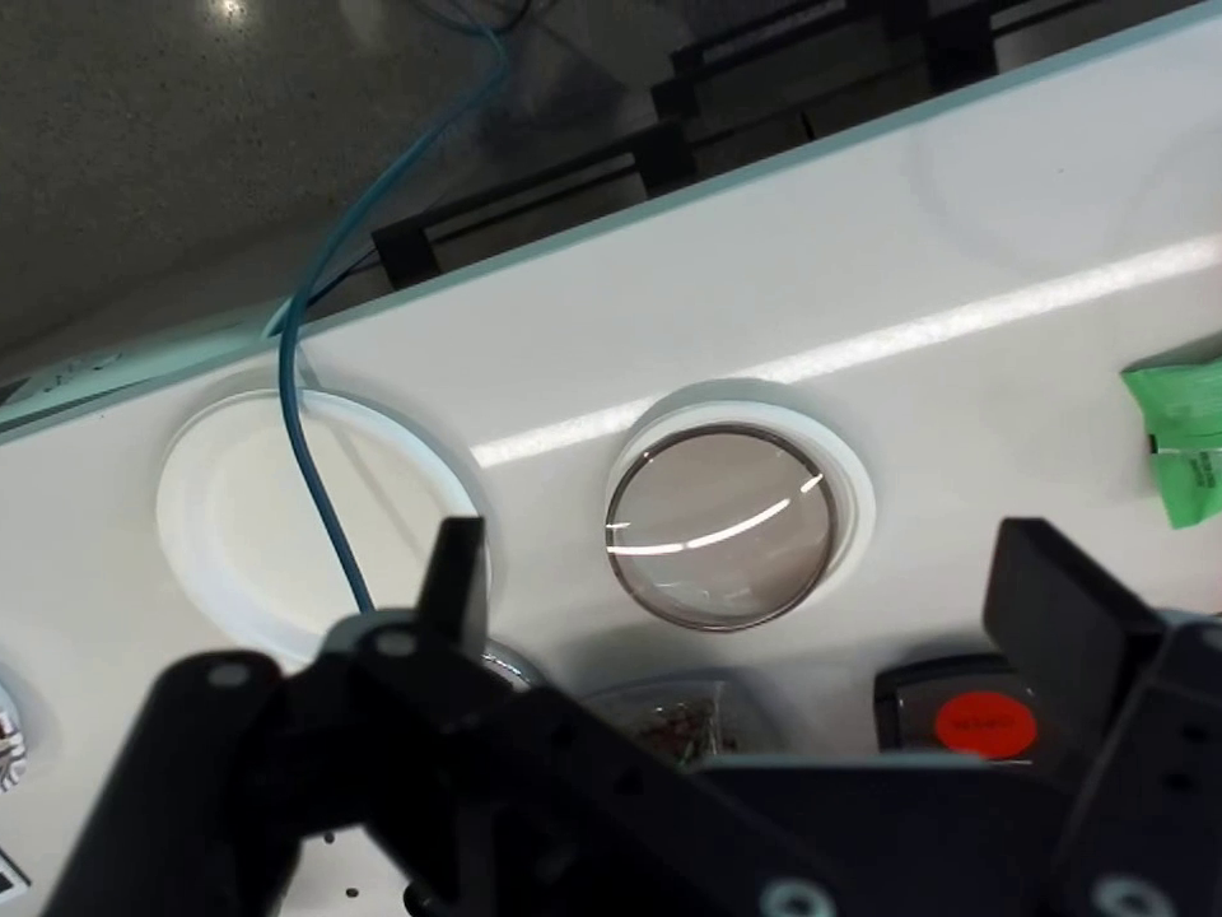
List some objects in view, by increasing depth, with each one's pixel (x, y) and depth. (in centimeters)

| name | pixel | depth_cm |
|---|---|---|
| clear plastic container | [685, 722] | 54.3 |
| white bowl with lid | [722, 515] | 54.4 |
| white plate | [242, 533] | 61.8 |

